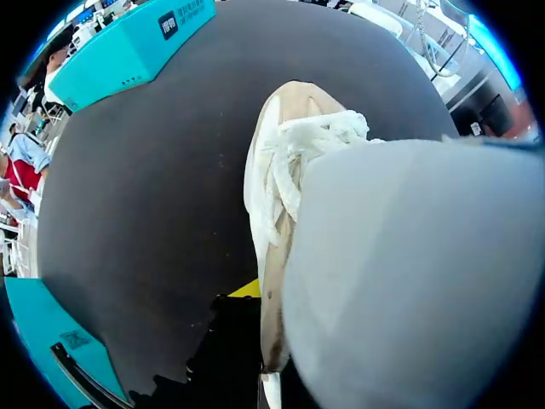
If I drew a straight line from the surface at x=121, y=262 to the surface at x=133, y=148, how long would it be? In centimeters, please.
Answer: Somewhere around 13.7 cm.
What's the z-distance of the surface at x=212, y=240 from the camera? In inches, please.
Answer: Roughly 6.0 in from the viewpoint.
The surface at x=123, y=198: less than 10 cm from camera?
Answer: no
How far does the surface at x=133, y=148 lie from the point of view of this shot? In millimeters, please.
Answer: Its depth is about 167 mm.
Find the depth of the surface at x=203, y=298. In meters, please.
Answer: 0.141 m or so.
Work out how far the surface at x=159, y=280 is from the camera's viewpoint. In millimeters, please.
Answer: It's roughly 141 mm from the lens.
